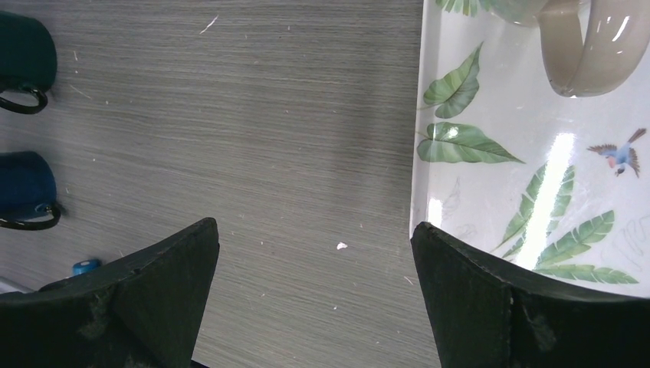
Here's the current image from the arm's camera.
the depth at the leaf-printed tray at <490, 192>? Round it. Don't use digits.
twenty-five centimetres
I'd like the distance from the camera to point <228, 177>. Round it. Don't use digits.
thirty-three centimetres
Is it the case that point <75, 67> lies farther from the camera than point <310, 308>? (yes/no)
yes
